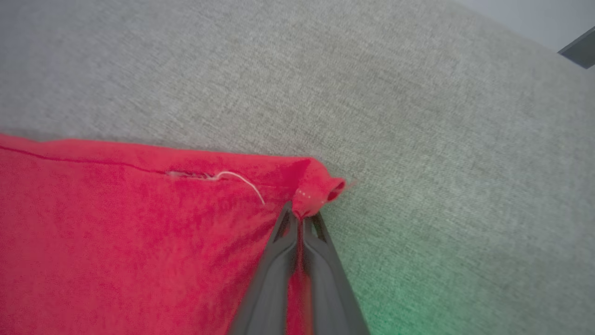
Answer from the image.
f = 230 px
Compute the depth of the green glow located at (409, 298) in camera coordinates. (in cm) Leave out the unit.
9.9

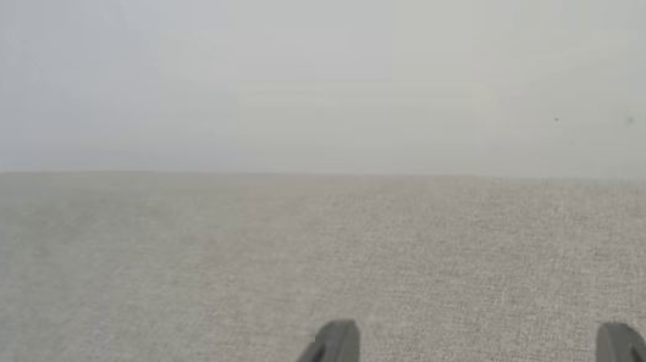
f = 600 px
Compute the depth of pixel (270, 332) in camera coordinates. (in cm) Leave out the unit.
28.8

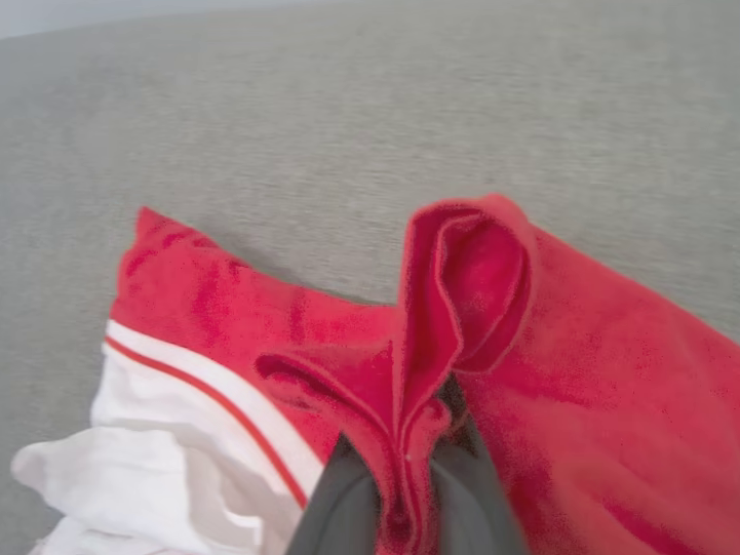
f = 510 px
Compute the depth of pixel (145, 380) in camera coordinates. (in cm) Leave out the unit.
20.7

